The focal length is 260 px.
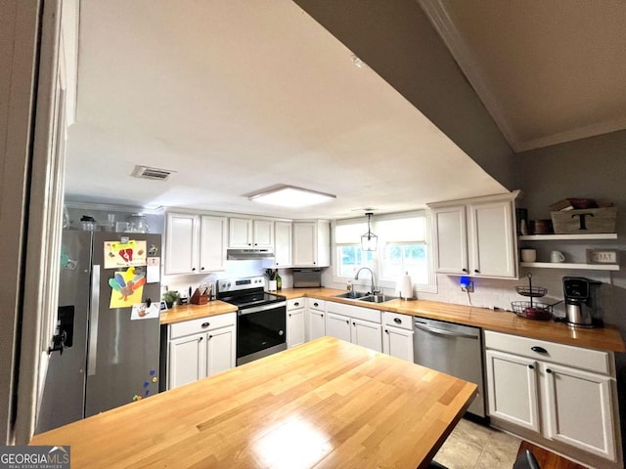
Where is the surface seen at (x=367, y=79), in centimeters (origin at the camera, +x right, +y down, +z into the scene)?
(17, -48, 79)

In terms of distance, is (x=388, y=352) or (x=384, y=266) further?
(x=384, y=266)

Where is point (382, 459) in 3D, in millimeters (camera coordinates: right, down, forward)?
(249, 801, 910)

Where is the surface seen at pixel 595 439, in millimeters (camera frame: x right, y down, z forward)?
(2000, 1453, 1815)

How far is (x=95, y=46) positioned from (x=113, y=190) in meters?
1.93

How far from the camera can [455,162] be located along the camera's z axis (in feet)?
4.99

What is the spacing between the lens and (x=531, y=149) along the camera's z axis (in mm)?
2584

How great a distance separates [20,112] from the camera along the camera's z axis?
0.33 metres

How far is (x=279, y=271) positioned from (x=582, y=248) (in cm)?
376

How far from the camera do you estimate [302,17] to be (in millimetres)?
570

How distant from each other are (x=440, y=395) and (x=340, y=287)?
10.1 ft

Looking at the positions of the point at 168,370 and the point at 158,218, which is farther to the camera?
the point at 158,218

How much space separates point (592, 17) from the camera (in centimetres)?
118

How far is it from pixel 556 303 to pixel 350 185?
2.25 metres

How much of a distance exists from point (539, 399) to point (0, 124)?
314cm

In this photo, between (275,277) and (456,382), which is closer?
(456,382)

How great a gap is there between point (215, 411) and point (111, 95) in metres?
1.32

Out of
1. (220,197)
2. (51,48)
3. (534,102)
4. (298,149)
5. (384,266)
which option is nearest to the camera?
(51,48)

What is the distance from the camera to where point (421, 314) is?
8.83 feet

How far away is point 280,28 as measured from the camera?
612mm

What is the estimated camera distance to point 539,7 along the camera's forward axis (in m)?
1.14

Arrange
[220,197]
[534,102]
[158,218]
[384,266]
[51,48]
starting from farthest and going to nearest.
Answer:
[384,266] > [158,218] > [220,197] > [534,102] > [51,48]

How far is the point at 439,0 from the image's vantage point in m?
1.06
